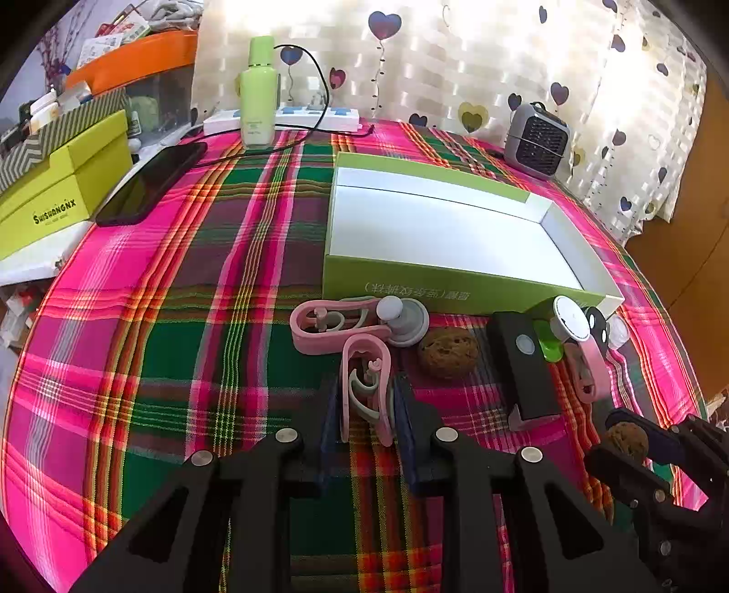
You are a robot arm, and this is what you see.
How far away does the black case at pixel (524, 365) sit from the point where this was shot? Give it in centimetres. Estimated at 12.5 cm.
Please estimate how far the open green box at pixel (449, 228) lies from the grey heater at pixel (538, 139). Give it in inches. Around 13.7 in.
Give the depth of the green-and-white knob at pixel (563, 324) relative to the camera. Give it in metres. Close to 0.133 m.
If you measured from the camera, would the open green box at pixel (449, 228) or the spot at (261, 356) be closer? the spot at (261, 356)
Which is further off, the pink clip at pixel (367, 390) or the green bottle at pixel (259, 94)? Farther: the green bottle
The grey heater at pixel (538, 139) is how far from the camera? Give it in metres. The camera is 0.352 m from the grey heater at pixel (538, 139).
